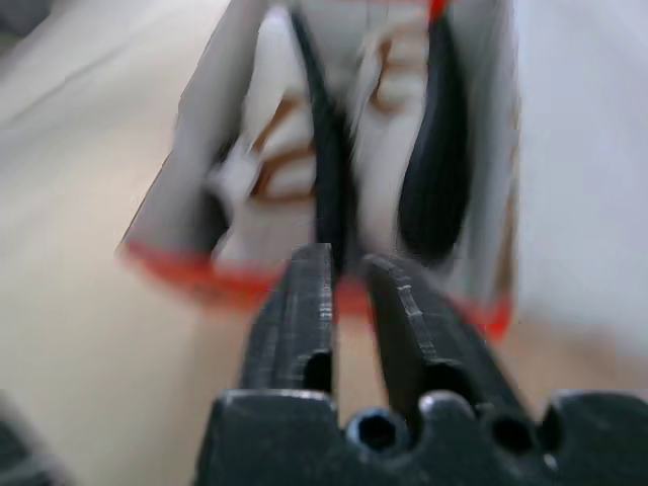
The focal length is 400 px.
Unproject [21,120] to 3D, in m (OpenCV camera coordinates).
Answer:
(-0.213, -0.089, 0.280)

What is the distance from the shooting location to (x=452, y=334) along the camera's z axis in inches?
2.66

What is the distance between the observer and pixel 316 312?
69 mm

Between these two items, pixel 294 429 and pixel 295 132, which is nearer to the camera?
pixel 294 429

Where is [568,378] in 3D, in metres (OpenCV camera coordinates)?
(0.097, 0.052, 0.154)

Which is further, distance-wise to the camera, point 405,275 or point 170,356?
point 170,356

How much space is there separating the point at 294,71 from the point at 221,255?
9.7 centimetres

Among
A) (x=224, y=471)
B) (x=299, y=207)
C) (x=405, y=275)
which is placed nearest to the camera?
(x=224, y=471)

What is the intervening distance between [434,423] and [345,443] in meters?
0.014

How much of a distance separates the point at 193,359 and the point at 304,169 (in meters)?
0.100

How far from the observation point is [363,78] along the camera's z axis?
202mm

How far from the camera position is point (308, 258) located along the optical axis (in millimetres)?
88

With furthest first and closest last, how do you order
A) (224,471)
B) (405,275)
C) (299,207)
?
(299,207), (405,275), (224,471)

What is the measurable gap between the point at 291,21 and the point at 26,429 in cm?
24.2

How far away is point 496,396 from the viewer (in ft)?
0.210

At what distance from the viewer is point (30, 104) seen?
0.287 meters

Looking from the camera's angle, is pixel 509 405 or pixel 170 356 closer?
pixel 509 405

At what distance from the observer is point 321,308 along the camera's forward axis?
7.0 centimetres

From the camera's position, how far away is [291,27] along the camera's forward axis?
0.209 metres

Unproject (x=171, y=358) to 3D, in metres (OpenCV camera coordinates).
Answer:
(-0.069, 0.053, 0.184)

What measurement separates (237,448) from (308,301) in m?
0.027

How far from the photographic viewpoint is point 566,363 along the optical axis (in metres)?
0.154
